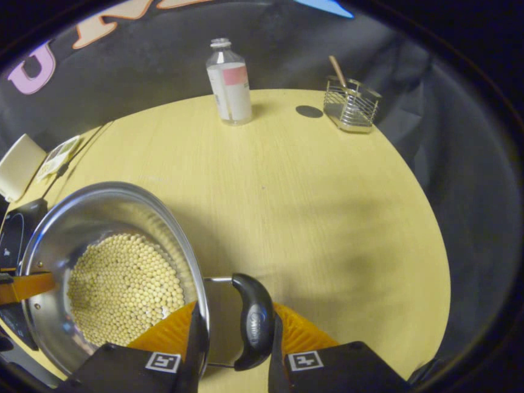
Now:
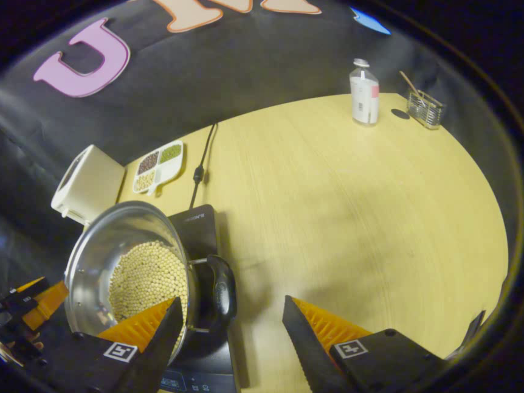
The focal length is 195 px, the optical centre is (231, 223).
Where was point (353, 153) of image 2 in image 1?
[179, 156]
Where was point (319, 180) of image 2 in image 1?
hidden
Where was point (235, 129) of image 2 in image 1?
[115, 129]
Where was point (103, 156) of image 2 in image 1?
[31, 143]
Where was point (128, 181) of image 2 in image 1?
[41, 166]
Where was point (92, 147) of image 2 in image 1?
[24, 135]
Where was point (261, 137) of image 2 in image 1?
[124, 137]
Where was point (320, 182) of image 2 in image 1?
hidden
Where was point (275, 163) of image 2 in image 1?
[109, 165]
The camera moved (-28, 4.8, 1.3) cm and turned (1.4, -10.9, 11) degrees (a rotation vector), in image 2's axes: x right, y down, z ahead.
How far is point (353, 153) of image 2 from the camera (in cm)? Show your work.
In image 1: (179, 156)
Lens distortion: too large to triangulate
Depth by eye ≈ 29.5 cm
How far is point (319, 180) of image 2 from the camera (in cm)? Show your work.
In image 1: hidden, so can't triangulate
Depth by eye ≈ 30.0 cm
